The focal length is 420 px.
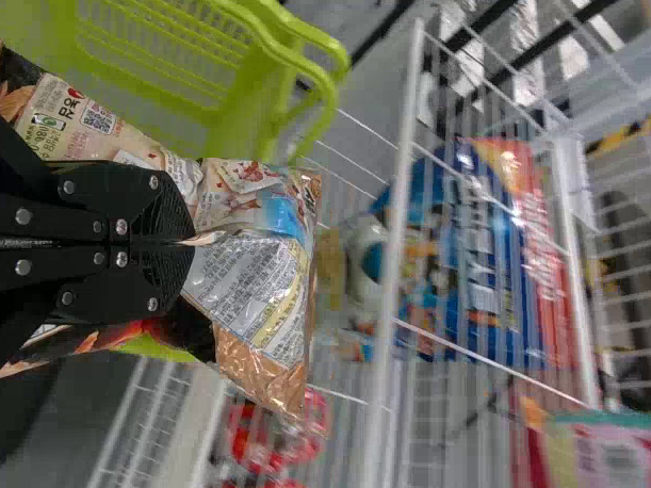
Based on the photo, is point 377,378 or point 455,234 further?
point 455,234

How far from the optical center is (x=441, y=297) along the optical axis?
44.1 cm

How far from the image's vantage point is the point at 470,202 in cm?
47.0

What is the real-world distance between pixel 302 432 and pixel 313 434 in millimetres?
20

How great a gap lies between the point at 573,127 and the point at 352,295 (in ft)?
1.16

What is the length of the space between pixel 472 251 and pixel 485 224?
1.43 inches

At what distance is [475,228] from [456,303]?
0.09 m

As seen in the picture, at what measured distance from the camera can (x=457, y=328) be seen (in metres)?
0.43

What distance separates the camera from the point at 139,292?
13.6cm

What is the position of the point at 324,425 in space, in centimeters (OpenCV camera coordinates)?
(-0.1, 26.2, 60.3)

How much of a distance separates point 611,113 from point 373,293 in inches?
14.06

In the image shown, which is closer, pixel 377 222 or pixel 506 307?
pixel 506 307

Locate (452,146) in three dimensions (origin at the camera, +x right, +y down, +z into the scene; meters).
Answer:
(0.153, -0.118, 0.501)

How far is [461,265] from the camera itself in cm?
44.2

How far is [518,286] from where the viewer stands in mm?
432

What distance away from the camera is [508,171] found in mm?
480

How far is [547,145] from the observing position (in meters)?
0.55

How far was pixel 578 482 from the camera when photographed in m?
0.27

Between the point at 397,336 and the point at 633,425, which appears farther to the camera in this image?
the point at 397,336

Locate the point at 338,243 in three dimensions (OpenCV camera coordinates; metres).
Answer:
(0.017, -0.001, 0.563)

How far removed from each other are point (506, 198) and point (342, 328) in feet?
0.80

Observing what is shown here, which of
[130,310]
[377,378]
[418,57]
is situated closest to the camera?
[130,310]

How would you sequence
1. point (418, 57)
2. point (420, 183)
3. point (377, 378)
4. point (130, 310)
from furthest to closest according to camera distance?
point (420, 183) → point (418, 57) → point (377, 378) → point (130, 310)
